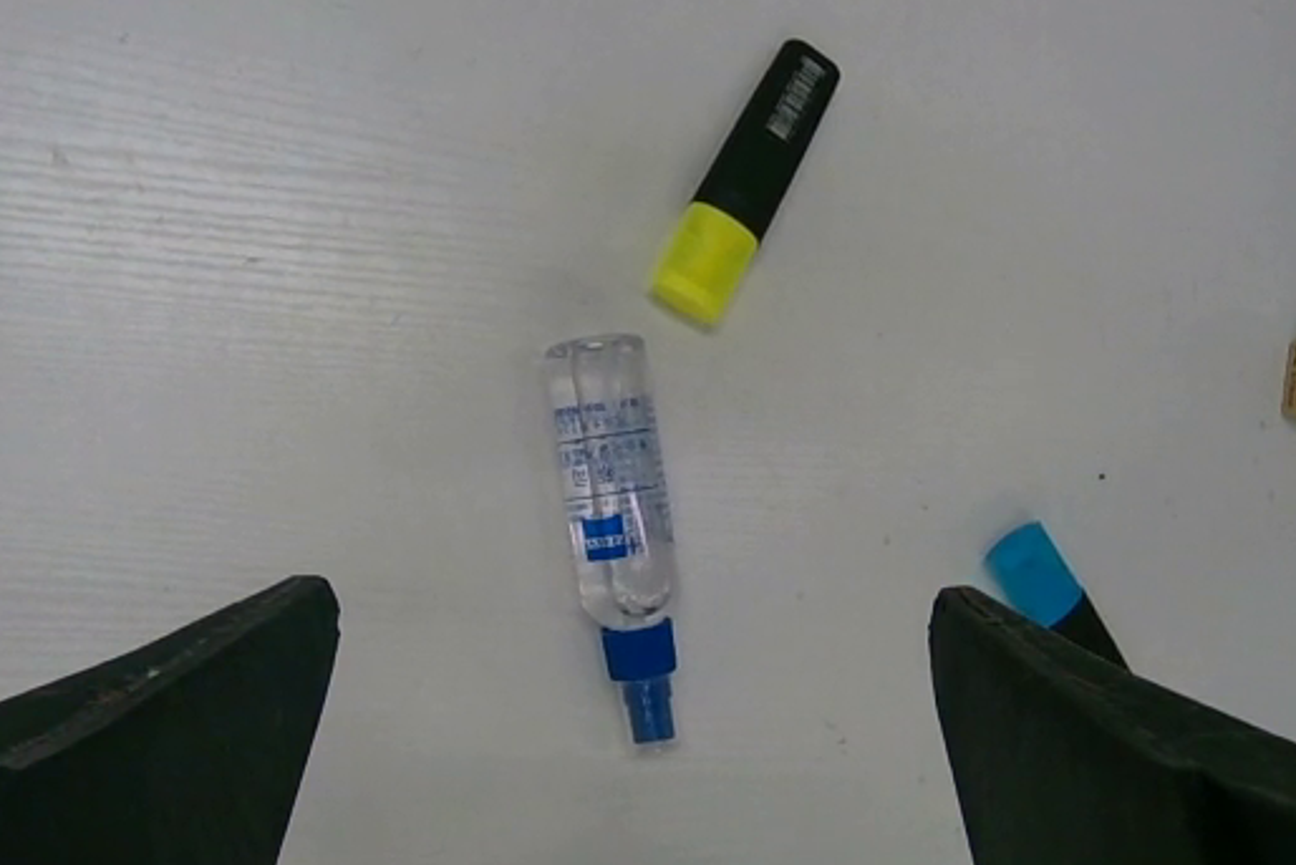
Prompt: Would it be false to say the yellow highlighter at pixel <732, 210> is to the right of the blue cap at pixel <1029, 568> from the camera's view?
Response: yes

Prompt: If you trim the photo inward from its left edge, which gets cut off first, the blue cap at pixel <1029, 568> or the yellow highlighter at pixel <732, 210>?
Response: the yellow highlighter

